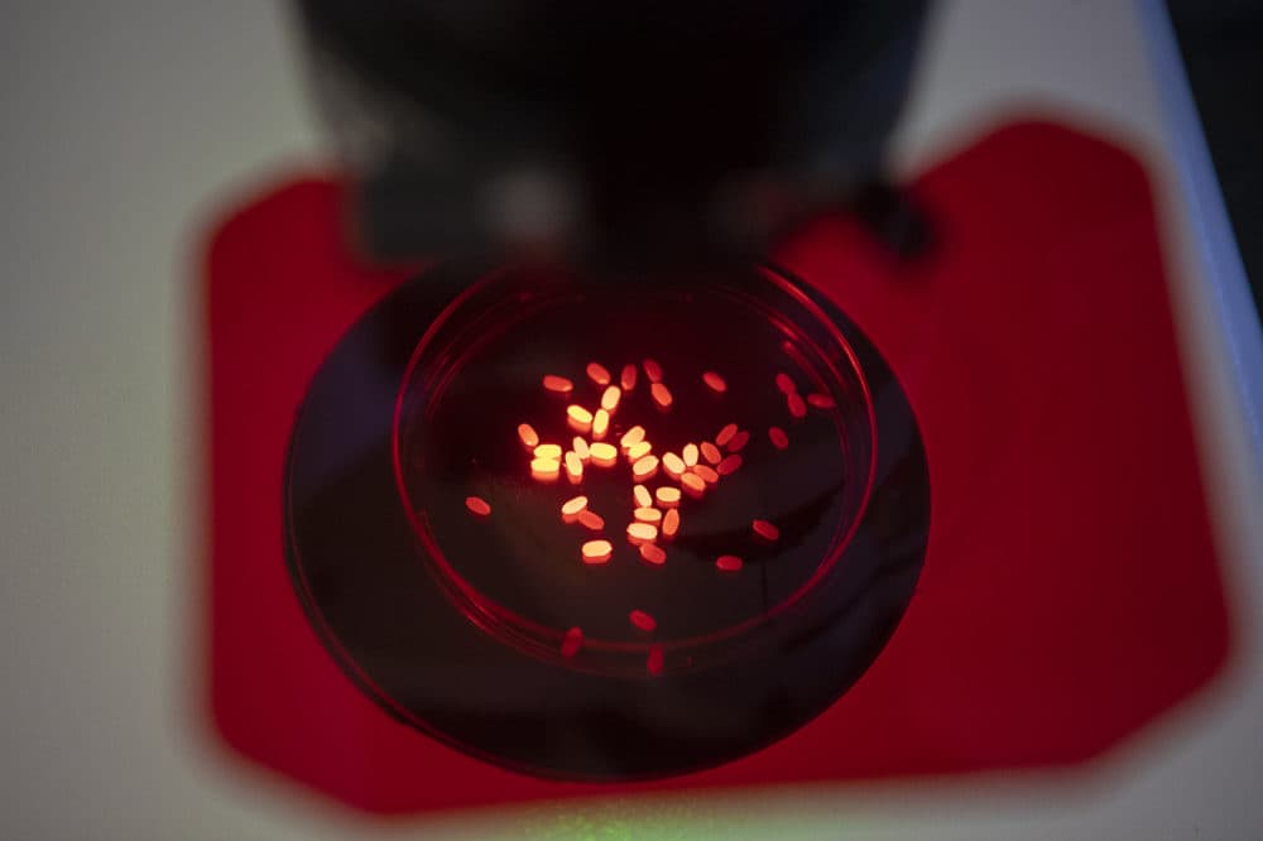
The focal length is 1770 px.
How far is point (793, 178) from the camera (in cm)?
34.6
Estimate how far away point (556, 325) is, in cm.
34.2
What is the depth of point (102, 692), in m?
0.31
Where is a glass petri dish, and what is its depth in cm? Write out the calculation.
Pixel: (526, 506)
Edges: (397, 469), (874, 450)
Apparent span = sqrt((874 - 397)**2 + (469 - 450)**2) = 477 px
Real span ~ 8.9 cm
Depth = focal length * real span / apparent span = 1770 * 8.9 / 477 = 33.0 cm
